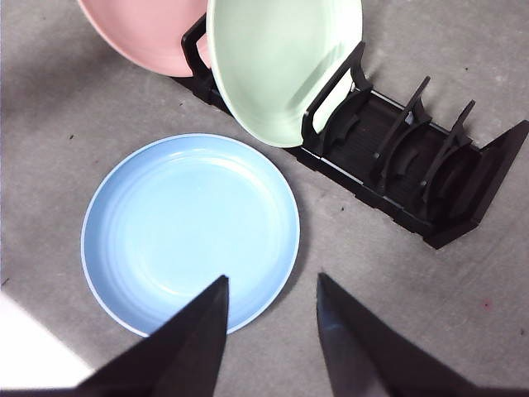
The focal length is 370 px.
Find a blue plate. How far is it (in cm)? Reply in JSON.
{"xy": [190, 231], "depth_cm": 37.1}
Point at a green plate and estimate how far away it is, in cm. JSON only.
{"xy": [280, 67], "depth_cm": 37.6}
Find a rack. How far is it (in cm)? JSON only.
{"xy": [412, 165], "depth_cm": 39.7}
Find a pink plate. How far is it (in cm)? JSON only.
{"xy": [153, 29], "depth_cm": 39.5}
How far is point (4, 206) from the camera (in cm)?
38.3
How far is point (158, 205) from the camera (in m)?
0.380
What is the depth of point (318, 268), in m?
0.364
